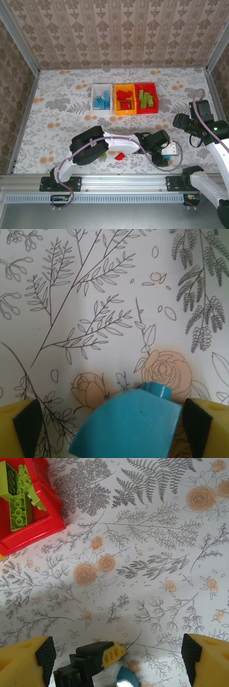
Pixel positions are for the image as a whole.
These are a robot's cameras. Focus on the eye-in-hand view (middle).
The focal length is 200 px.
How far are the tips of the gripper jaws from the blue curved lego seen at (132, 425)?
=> The Euclidean distance from the gripper fingertips to the blue curved lego seen at (132, 425) is 0.027m.
